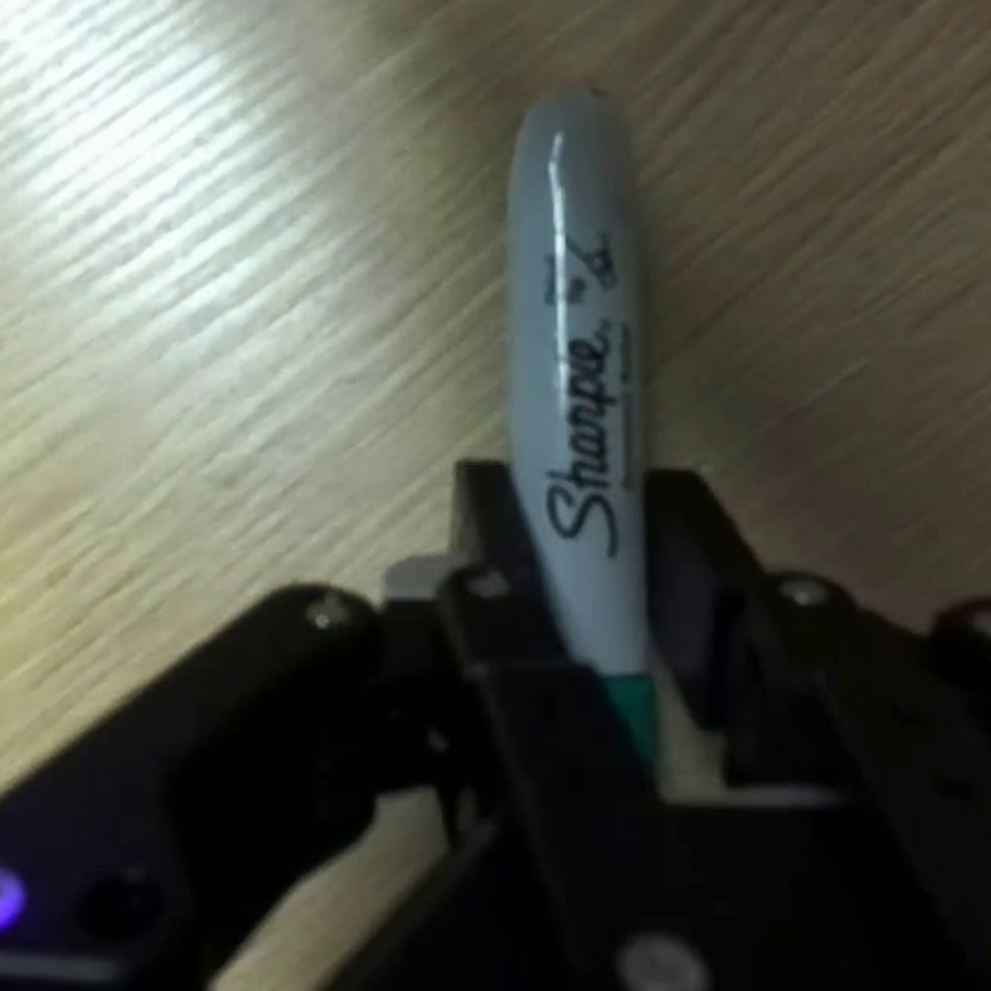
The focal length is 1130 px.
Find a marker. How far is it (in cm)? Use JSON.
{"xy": [577, 326], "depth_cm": 16.0}
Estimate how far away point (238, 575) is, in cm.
19.5
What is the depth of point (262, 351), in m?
0.197
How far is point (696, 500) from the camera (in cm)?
15.5
